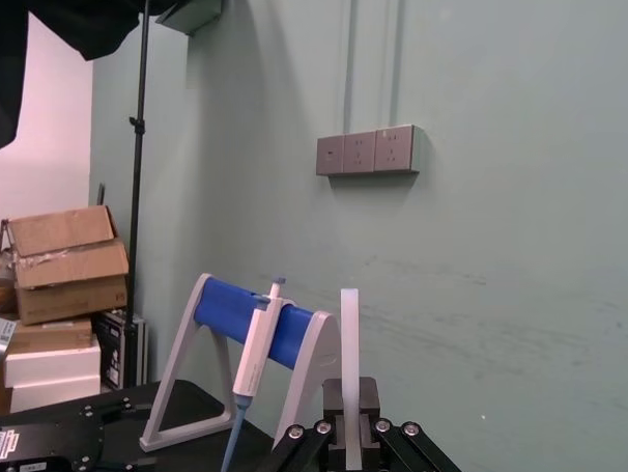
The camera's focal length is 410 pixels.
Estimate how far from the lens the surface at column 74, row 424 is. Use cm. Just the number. 43.2
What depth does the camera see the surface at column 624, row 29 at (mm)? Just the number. 556
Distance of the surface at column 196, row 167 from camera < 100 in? Yes
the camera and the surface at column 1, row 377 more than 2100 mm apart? No
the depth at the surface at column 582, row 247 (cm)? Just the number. 58.4
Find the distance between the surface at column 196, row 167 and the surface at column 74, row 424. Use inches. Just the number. 43.4
